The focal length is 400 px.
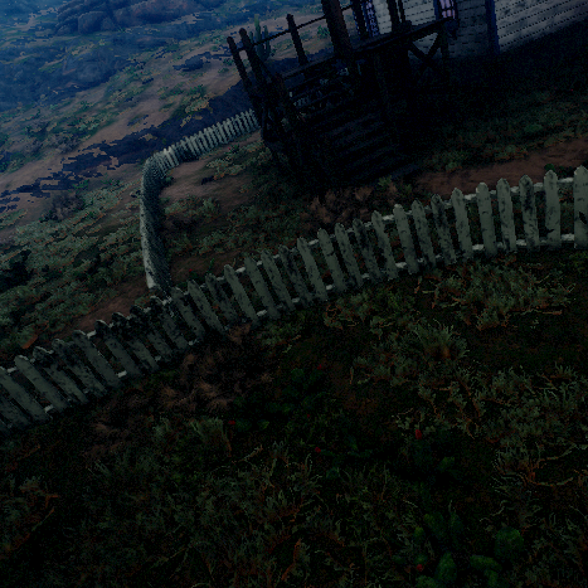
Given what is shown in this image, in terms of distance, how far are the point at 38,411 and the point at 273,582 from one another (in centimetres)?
404

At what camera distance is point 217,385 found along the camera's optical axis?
480 cm

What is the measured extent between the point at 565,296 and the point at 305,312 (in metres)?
3.08

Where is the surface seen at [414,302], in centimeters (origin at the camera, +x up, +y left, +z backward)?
(-8, -148, -486)

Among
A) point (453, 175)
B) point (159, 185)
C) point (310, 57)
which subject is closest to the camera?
point (453, 175)

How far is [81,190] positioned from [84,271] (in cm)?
1328

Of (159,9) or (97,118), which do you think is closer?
(97,118)

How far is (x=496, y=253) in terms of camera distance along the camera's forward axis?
195 inches

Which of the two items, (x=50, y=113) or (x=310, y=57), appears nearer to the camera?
(x=310, y=57)

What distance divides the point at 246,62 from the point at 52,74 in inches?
768

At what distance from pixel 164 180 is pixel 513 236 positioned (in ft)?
43.5

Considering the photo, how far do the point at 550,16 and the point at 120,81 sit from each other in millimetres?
29109

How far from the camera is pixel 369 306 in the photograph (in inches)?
202

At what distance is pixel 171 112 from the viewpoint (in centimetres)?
2237

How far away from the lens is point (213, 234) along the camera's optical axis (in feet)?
29.0

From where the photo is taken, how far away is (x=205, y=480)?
13.0ft

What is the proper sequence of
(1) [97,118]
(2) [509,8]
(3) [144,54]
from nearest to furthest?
(2) [509,8]
(1) [97,118]
(3) [144,54]

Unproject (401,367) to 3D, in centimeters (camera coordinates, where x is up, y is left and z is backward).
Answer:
(-72, -110, -415)

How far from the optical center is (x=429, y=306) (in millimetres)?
4844

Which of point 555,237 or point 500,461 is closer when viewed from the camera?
point 500,461

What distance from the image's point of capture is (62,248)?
1250cm

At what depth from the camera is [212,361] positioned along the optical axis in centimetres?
499

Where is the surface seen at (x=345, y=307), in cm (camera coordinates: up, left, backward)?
(-16, -70, -538)
